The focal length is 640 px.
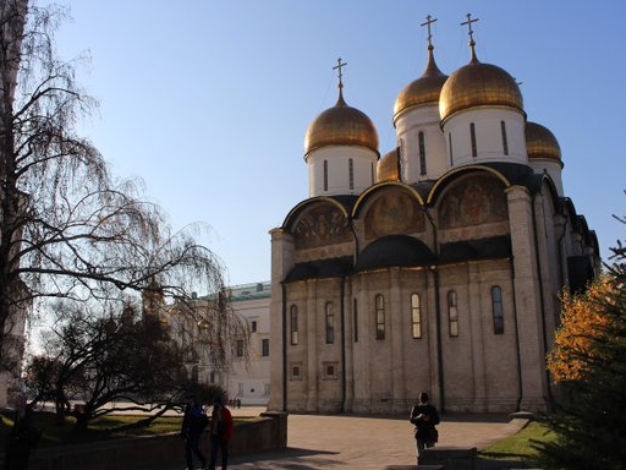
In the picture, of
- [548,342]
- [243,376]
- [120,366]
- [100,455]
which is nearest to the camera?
[100,455]

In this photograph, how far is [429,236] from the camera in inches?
937

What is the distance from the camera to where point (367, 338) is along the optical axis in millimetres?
22653

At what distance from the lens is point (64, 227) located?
10.3 metres

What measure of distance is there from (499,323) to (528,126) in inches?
532

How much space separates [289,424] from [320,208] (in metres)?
10.8

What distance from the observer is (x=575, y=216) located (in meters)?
27.4

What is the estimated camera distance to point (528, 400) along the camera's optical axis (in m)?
20.0

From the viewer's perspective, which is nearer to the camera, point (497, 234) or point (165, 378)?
point (165, 378)

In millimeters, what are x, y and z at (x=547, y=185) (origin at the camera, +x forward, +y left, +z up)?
(23569, -8548, 1810)

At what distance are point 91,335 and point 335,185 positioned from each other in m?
18.1

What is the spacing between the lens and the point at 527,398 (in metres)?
20.1

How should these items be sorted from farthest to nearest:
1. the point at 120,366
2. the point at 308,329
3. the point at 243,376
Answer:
the point at 243,376
the point at 308,329
the point at 120,366

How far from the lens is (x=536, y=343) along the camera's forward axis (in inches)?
800

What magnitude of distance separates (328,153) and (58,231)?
19.6 meters

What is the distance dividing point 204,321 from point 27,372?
430cm

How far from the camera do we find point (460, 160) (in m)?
25.0

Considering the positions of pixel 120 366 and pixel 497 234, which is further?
pixel 497 234

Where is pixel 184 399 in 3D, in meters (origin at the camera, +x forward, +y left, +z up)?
(11.40, 2.30, -2.93)

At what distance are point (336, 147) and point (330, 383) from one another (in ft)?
34.1

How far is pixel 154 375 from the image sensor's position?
36.3 ft

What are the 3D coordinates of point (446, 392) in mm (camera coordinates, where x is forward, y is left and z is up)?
(21750, -4519, -5303)

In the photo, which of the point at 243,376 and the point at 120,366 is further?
the point at 243,376
